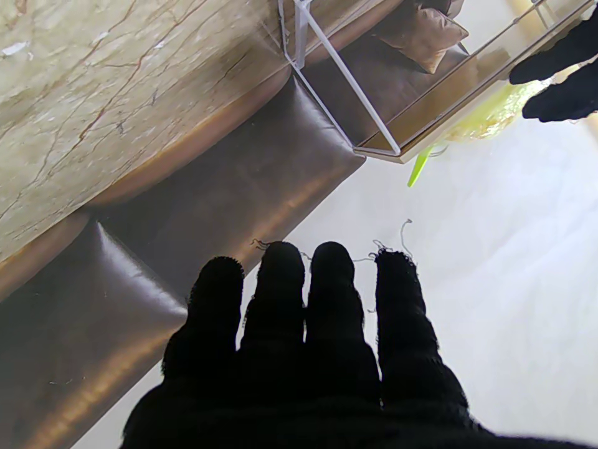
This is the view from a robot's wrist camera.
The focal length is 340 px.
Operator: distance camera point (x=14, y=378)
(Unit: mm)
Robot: 410
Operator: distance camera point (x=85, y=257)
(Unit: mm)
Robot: 454
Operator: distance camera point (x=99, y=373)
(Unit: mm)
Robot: 433
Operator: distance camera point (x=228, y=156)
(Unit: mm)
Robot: 545
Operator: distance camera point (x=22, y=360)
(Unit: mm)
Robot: 416
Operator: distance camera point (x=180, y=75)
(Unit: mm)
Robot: 323
